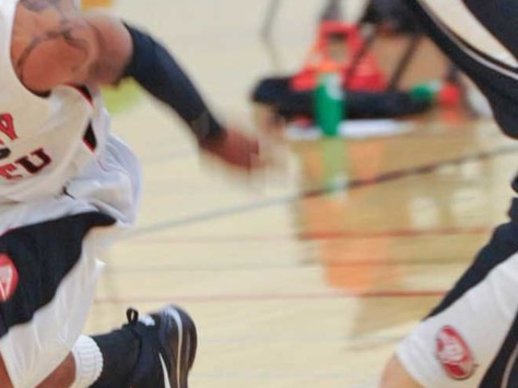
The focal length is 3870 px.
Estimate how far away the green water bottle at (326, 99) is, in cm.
1801.3
